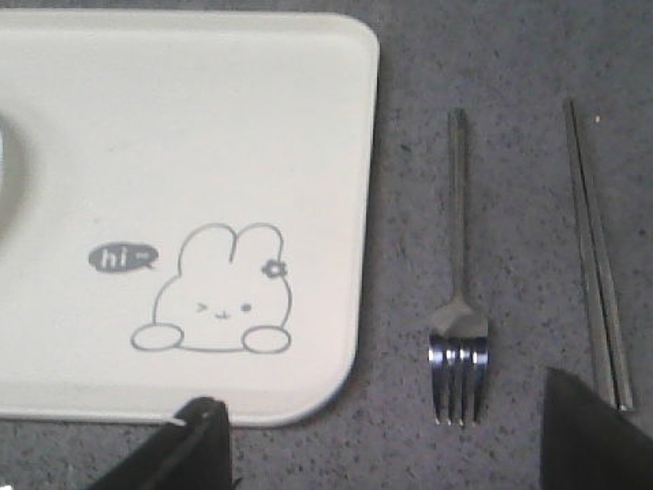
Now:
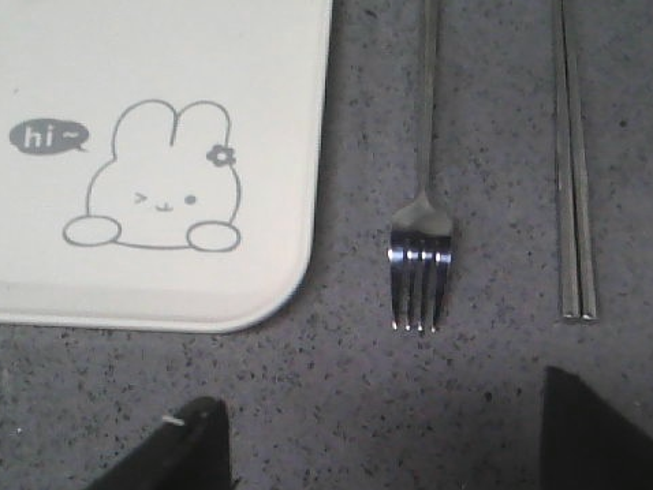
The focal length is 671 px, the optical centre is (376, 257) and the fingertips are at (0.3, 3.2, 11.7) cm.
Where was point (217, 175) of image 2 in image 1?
[271, 286]
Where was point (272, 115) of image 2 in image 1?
[320, 233]
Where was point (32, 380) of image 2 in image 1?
[94, 474]
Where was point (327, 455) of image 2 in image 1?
out of view
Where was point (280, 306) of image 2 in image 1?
[327, 401]
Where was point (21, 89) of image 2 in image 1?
[100, 219]
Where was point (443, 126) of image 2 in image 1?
[474, 239]
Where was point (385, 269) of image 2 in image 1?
[426, 366]
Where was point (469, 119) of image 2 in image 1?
[497, 232]
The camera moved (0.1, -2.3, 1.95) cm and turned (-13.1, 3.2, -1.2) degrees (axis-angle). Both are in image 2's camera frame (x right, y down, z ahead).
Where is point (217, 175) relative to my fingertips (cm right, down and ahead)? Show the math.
Same point in image 1: (271, 286)
Lens distortion: small
Corrected for the turn = (271, 286) rotated by (13.1, -3.2, 1.2) degrees = (231, 128)
Shift in y = 128 - 175 = -47 px
Pixels from centre = 128 - 257 = -129 px
Depth = (focal length * move down - pixels from centre * move ahead) / shift = (671 * (-2.3) - (-129) * 1.95) / (-47) = (-1543.3 - (-251.55)) / (-47) = -1291.75 / (-47) = 27.5 cm
Right of the camera = (x - centre x) * depth / focal length = (217 - 376) * 27.5 / 671 = -6.5 cm
Down from the camera = (y - centre y) * depth / focal length = (175 - 257) * 27.5 / 671 = -3.4 cm
Offset = (right, down, depth) - fingertips = (-6.5, -3.4, 27.5) - (0.3, 3.2, 11.7) = (-6.8, -6.6, 15.8) cm
Between the fingers? no
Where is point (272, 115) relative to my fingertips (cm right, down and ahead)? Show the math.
Same point in image 1: (320, 233)
Lens distortion: small
Corrected for the turn = (320, 233) rotated by (13.1, -3.2, 1.2) degrees = (281, 73)
Shift in y = 73 - 115 = -42 px
Pixels from centre = 73 - 257 = -184 px
Depth = (focal length * move down - pixels from centre * move ahead) / shift = (671 * (-2.3) - (-184) * 1.95) / (-42) = (-1543.3 - (-358.8)) / (-42) = -1184.5 / (-42) = 28.2 cm
Right of the camera = (x - centre x) * depth / focal length = (272 - 376) * 28.2 / 671 = -4.4 cm
Down from the camera = (y - centre y) * depth / focal length = (115 - 257) * 28.2 / 671 = -6.0 cm
Offset = (right, down, depth) - fingertips = (-4.4, -6.0, 28.2) - (0.3, 3.2, 11.7) = (-4.7, -9.2, 16.5) cm
Between the fingers? no
